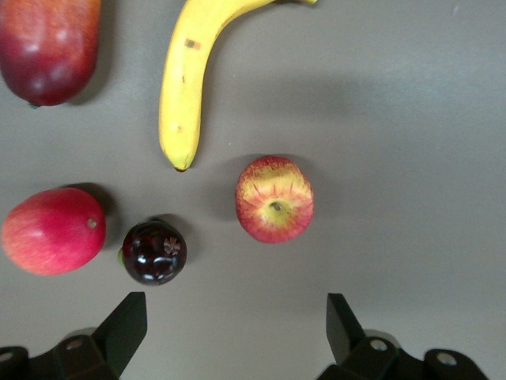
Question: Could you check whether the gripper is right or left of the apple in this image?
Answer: Left.

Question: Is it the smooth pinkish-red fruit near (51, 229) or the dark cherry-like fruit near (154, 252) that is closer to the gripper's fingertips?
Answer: The dark cherry-like fruit.

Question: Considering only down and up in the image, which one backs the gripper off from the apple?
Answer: Down.

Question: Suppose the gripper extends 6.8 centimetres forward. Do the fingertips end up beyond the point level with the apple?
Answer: No.

